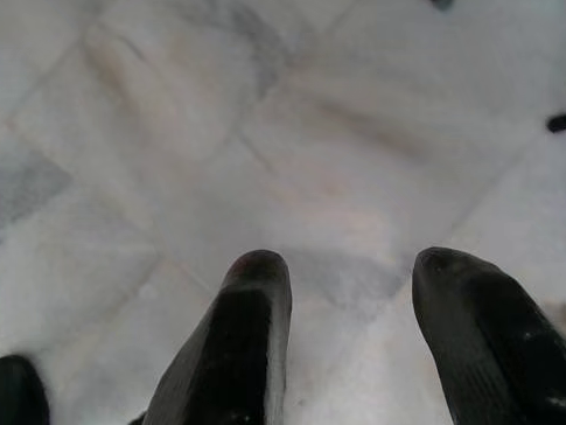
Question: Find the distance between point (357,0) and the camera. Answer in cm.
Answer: 69 centimetres, roughly.

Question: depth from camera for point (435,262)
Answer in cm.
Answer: I'd estimate 9 centimetres.

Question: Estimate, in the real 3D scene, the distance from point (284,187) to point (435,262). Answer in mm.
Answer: It comes to 564 millimetres.

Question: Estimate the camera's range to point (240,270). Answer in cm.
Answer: Its depth is about 9 centimetres.

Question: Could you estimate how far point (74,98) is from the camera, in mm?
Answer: Somewhere near 699 millimetres.

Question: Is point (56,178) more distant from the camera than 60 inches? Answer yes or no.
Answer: No

